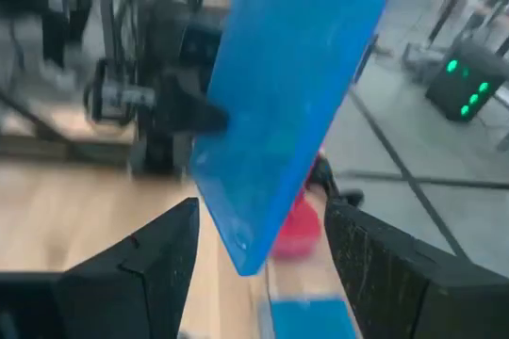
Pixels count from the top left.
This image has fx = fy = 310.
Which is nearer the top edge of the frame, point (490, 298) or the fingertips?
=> The fingertips.
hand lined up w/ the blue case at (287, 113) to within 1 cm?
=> No.
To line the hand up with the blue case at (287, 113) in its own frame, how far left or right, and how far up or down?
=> 1.8 cm right, 2.6 cm up.
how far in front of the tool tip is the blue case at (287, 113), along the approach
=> Approx. 6.8 cm.
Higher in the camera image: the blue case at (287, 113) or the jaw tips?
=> The blue case at (287, 113).
